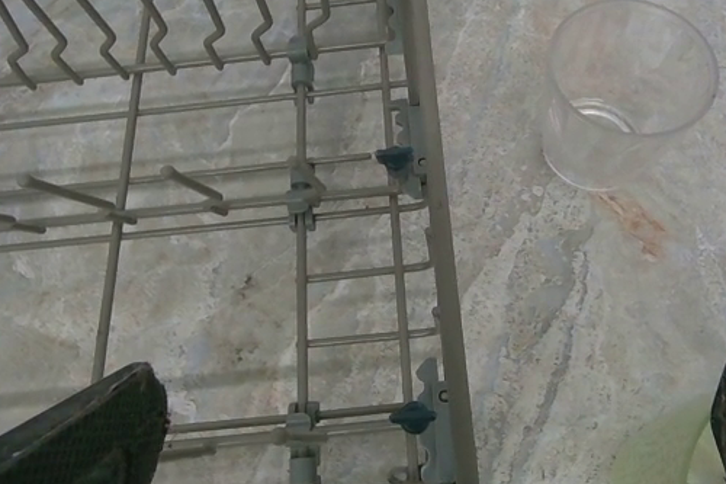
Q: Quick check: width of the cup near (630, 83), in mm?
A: The real-world width of the cup near (630, 83) is close to 69 mm.
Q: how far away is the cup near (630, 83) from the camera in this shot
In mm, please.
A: In this image, the depth of the cup near (630, 83) is roughly 318 mm.
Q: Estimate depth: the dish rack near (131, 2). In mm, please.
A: The dish rack near (131, 2) has a depth from the camera of 372 mm.
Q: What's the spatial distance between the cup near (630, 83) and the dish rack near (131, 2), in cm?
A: The dish rack near (131, 2) lies at a distance from the cup near (630, 83) of about 32.0 cm.
